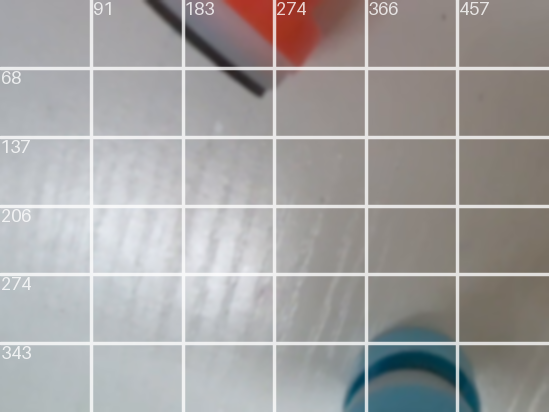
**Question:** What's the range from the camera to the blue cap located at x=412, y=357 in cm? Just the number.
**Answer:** 10.6

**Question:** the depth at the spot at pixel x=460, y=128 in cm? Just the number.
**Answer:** 9.9

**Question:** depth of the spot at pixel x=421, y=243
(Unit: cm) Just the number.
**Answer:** 10.7

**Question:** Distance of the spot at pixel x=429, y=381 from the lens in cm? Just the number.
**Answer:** 9.7

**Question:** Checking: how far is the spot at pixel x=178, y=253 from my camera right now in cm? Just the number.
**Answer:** 11.5

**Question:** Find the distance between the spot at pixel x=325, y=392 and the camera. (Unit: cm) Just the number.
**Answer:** 12.0

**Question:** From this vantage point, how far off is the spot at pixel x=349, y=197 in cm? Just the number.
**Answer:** 10.6

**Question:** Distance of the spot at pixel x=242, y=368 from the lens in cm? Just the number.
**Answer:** 12.1

